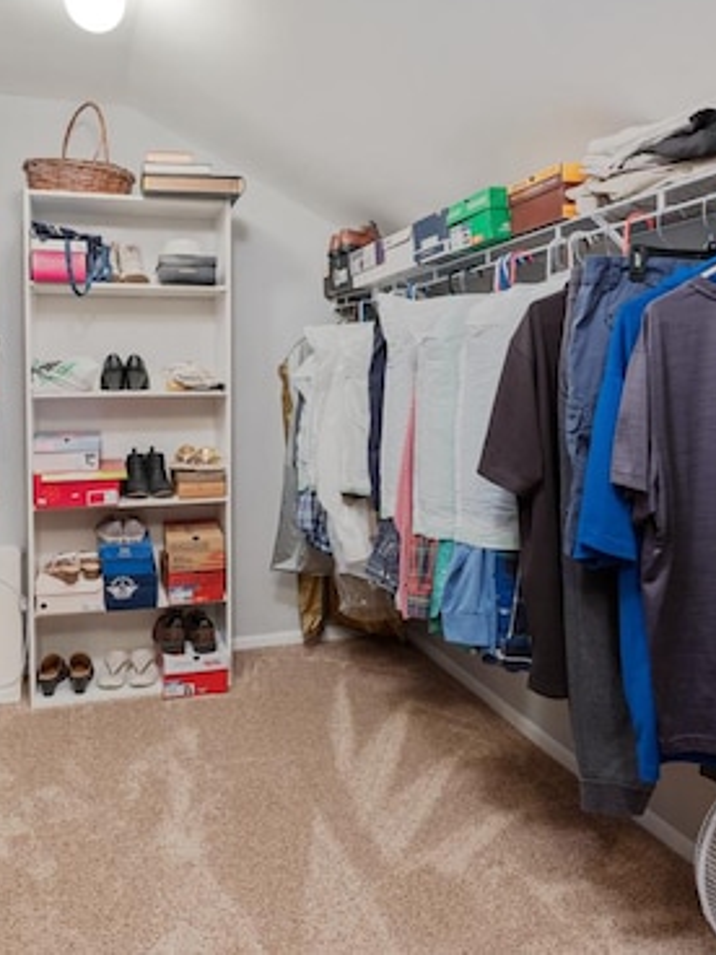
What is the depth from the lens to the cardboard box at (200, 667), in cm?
268.4
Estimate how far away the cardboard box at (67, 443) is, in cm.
271.3
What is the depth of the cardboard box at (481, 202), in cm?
187.7
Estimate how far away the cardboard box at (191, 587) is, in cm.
270.5
